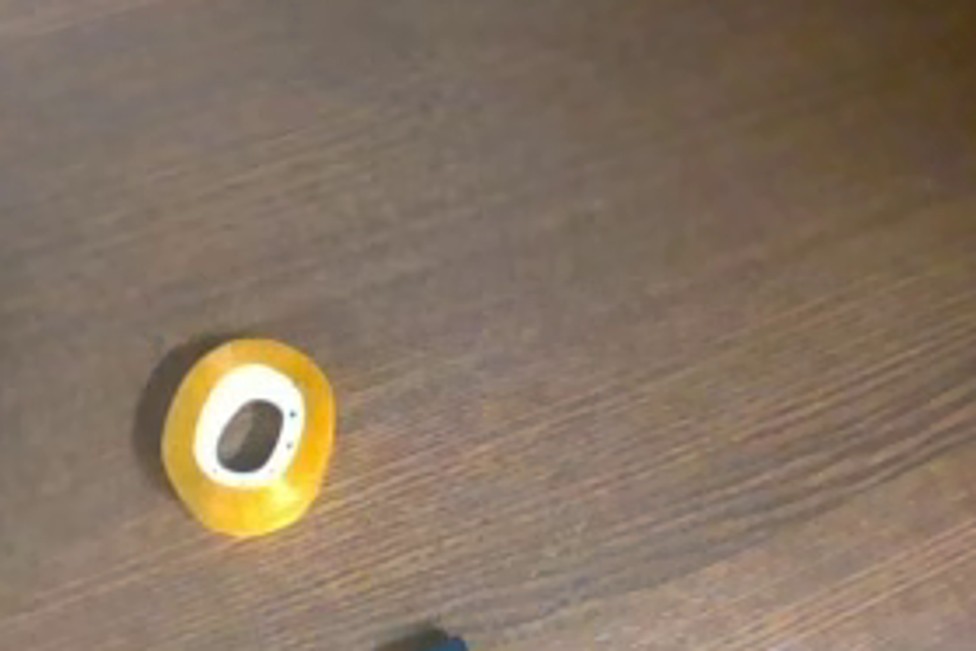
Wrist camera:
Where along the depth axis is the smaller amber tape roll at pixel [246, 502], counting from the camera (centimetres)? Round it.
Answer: Somewhere near 34 centimetres.
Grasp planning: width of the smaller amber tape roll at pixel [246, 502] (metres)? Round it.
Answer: Just about 0.05 metres.
